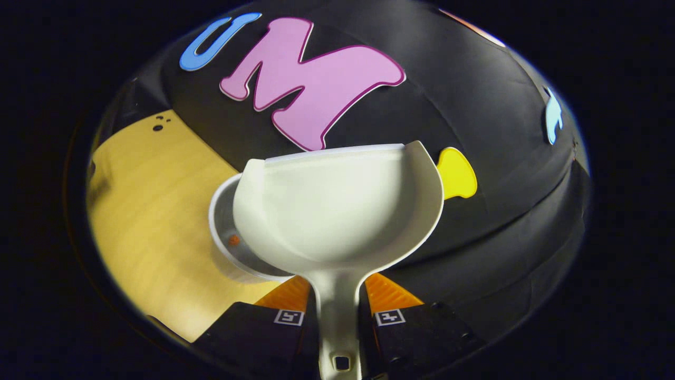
<question>If I'm looking through this camera, how far away is pixel column 418, row 160?
[a] 82 mm
[b] 167 mm</question>
<answer>b</answer>
<question>If I'm looking through this camera, how far away is pixel column 348, row 108?
[a] 159 mm
[b] 329 mm</question>
<answer>b</answer>
<question>If I'm looking through this camera, how far away is pixel column 309, row 188?
[a] 176 mm
[b] 346 mm</question>
<answer>a</answer>
<question>If I'm looking through this camera, how far away is pixel column 345, row 160?
[a] 180 mm
[b] 1870 mm
[c] 393 mm
[d] 857 mm</question>
<answer>a</answer>
<question>If I'm looking through this camera, how far away is pixel column 356, row 142?
[a] 727 mm
[b] 392 mm</question>
<answer>b</answer>
<question>If I'm looking through this camera, how far away is pixel column 359, row 201?
[a] 317 mm
[b] 166 mm
[c] 605 mm</question>
<answer>b</answer>
<question>How far back from the lens is pixel column 276, row 148?
[a] 447 mm
[b] 273 mm
[c] 166 mm
[d] 102 mm</question>
<answer>a</answer>
<question>I'm wondering how far pixel column 356, row 142 is from pixel column 309, row 188.
[a] 90 mm
[b] 267 mm
[c] 52 mm
[d] 155 mm</question>
<answer>b</answer>
